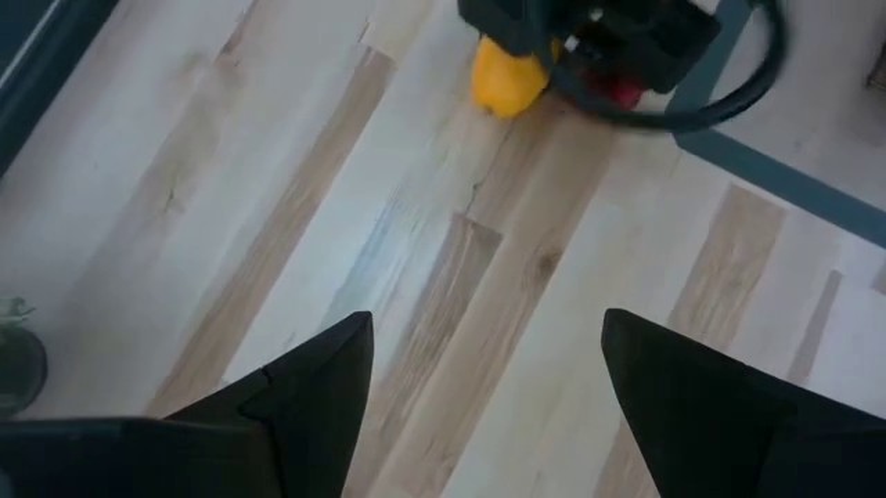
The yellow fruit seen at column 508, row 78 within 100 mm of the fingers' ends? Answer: No.
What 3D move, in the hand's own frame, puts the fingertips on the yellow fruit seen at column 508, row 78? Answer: 30 mm to the right, 64 mm up, 220 mm forward.
